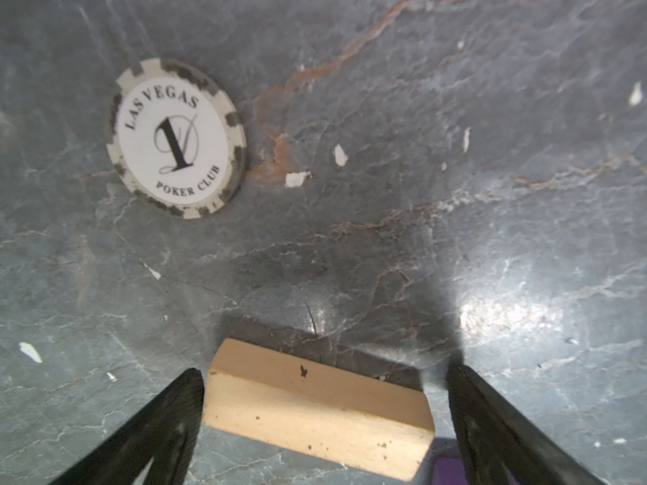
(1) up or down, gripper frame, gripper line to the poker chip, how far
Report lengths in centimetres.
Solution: 7.7 cm up
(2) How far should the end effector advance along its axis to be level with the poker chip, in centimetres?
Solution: 1.8 cm
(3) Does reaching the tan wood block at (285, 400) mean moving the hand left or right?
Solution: Left
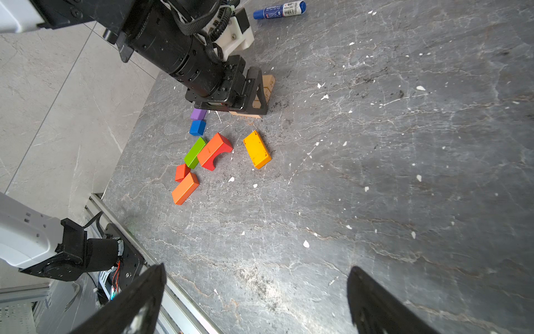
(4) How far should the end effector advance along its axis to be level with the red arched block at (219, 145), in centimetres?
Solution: 25.5 cm
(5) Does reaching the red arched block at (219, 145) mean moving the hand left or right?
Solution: Left
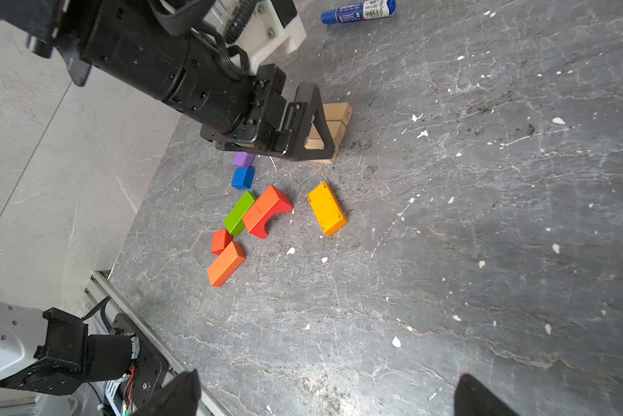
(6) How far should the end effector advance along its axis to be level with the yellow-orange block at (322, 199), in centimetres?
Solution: 23.5 cm
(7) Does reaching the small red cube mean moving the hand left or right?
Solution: Left
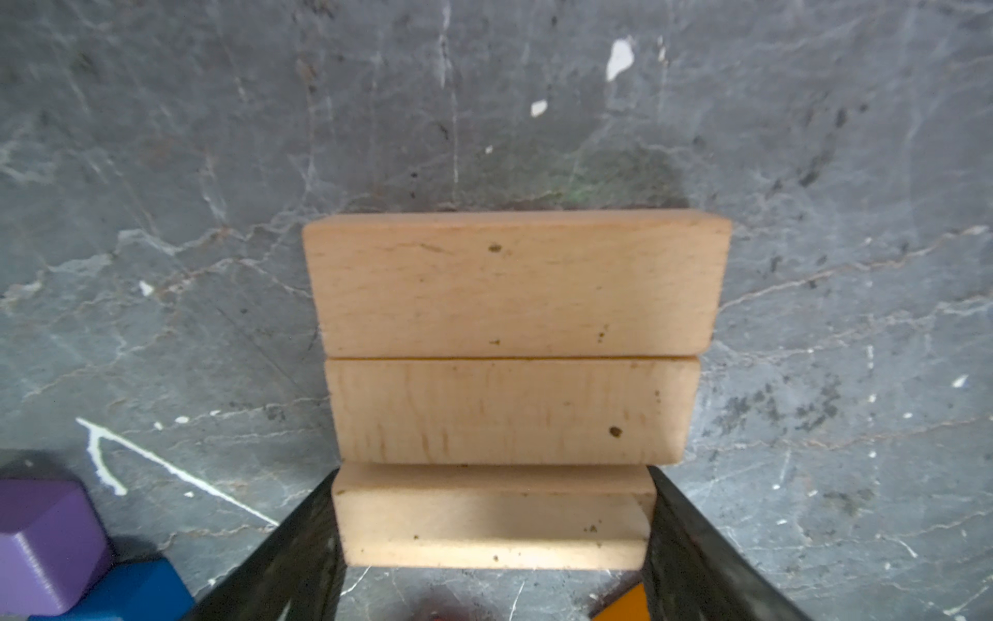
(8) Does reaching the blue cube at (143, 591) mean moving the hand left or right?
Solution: Left
